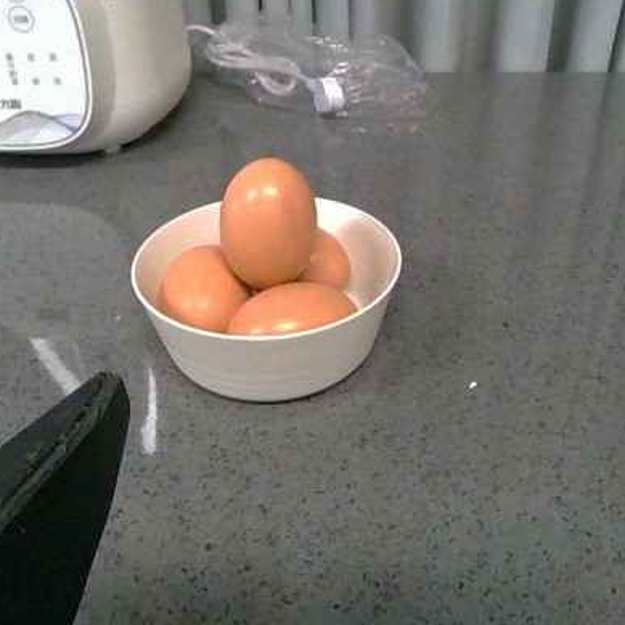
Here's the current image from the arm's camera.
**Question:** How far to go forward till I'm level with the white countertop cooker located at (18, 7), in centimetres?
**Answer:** 36.1 cm

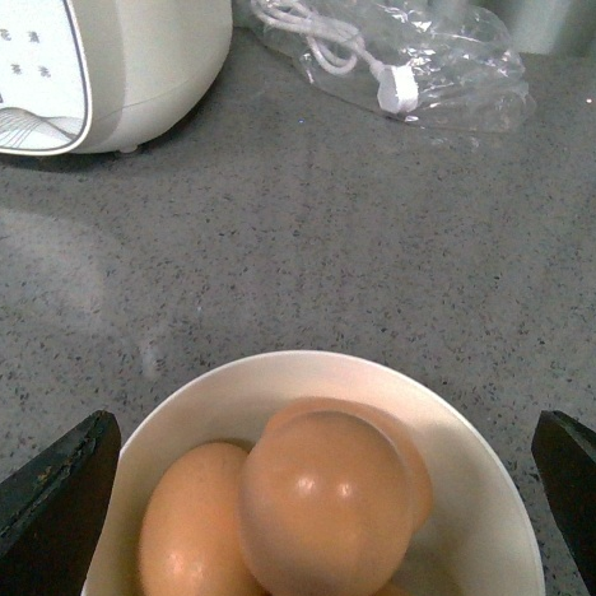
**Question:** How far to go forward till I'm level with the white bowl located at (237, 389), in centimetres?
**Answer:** 5.4 cm

